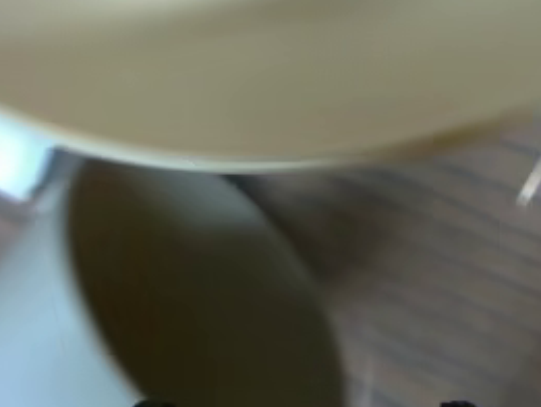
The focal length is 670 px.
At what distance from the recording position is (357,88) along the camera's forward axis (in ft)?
0.295

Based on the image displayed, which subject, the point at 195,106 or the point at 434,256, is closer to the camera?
the point at 195,106

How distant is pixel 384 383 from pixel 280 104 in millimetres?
116

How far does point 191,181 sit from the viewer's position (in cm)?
16.1

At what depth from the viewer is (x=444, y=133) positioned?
0.074 meters

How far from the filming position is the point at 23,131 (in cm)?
8.1

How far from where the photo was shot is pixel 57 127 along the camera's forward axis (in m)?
0.080

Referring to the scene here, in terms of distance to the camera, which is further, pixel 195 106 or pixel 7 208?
pixel 7 208

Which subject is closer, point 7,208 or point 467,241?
point 467,241

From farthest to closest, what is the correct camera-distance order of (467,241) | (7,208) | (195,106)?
(7,208) → (467,241) → (195,106)

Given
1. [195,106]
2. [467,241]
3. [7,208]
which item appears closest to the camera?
[195,106]

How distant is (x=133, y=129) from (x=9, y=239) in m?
0.130

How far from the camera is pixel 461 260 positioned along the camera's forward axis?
17.3cm

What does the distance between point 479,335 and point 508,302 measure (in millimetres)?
12

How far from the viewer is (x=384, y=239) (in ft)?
0.576

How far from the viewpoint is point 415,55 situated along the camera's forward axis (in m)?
0.095

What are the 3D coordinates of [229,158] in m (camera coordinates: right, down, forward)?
(-0.005, -0.005, 0.076)

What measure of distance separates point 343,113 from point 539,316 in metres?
0.114

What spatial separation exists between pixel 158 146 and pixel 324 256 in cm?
10.7

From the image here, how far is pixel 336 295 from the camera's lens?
0.593 ft

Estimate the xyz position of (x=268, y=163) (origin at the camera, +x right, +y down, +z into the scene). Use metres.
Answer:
(0.000, -0.005, 0.075)

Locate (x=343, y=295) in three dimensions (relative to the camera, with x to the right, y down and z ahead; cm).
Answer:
(2.0, 2.5, 18.0)

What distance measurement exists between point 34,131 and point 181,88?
2.4cm
